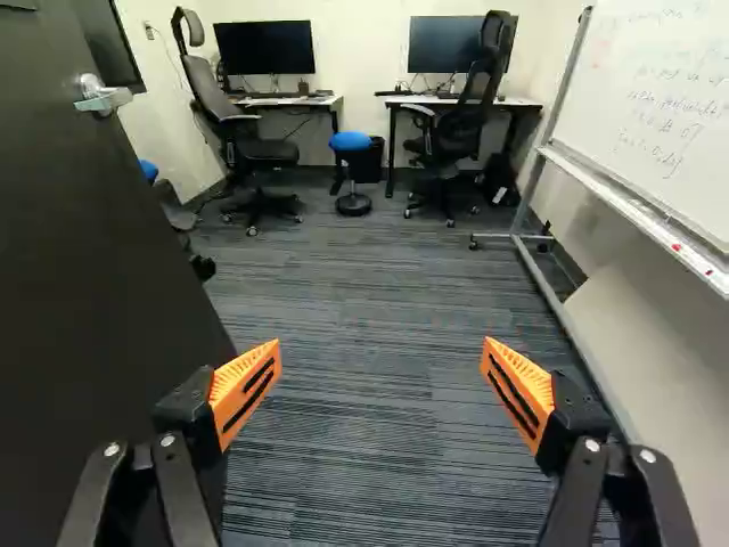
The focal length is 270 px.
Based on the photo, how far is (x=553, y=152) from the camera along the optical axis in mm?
1373

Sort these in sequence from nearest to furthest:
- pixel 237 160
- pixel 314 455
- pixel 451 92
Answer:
pixel 314 455 < pixel 237 160 < pixel 451 92

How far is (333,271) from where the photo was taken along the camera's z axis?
1.734 meters

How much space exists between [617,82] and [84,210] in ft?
5.463

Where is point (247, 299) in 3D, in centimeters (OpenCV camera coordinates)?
(-71.4, 7.4, 153.7)

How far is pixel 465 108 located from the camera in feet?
5.792

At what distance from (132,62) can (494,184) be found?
2626 mm

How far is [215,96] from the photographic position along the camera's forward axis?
5.900ft

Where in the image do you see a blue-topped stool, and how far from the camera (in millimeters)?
(351, 141), 1953 millimeters

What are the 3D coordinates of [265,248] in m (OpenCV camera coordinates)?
(-0.769, -0.264, 1.937)

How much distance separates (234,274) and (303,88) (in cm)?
195.4

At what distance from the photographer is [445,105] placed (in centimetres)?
214.6

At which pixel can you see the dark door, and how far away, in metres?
(85,262), 0.484 metres

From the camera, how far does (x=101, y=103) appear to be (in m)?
0.522

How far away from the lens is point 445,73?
2.299 m

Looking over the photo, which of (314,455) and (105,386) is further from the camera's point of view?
(314,455)

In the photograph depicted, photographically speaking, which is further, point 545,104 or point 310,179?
point 310,179

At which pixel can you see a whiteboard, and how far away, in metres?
(655, 127), 0.832 metres

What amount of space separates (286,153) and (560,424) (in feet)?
7.144

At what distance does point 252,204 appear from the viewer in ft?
8.014
